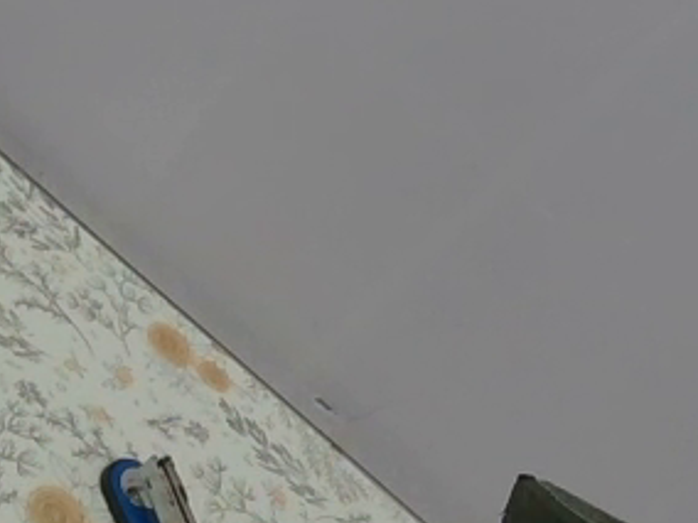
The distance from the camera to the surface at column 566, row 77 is 0.655 meters.
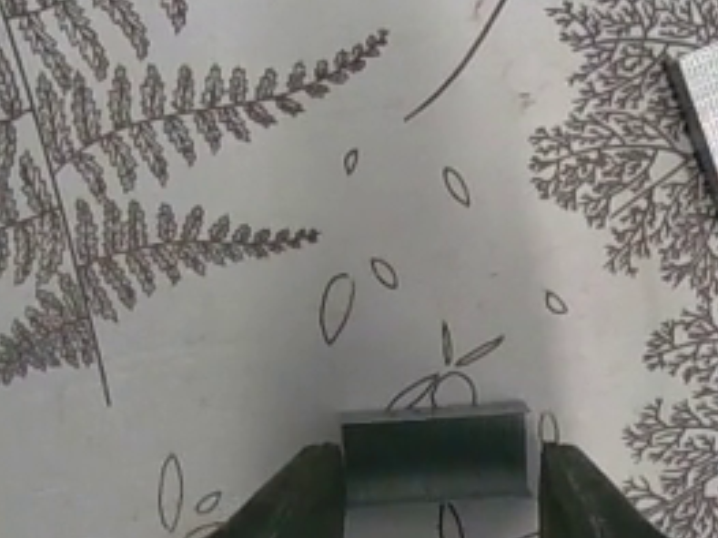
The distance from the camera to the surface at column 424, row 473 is 0.151 meters.
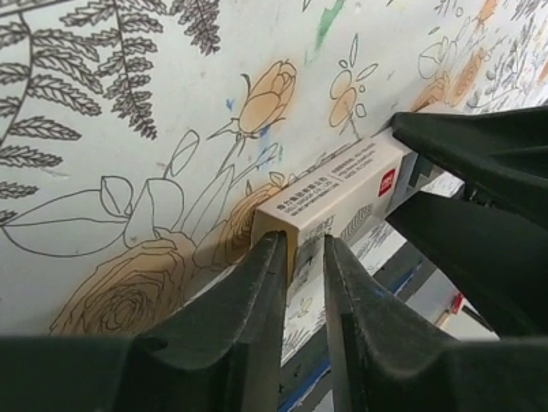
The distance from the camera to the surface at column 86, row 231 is 0.097 meters.
